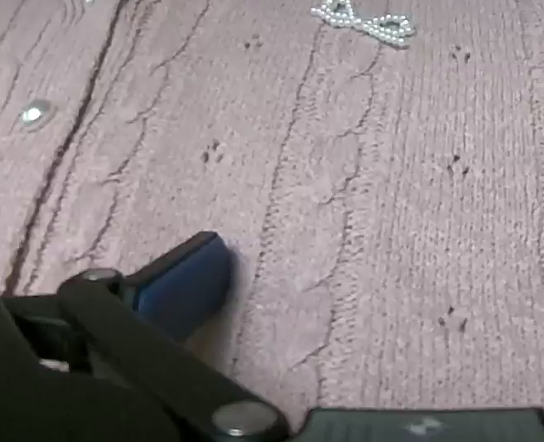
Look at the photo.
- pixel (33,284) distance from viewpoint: 16 cm
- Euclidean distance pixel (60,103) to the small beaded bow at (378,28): 11 cm
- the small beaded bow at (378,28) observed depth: 20 cm
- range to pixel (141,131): 19 cm
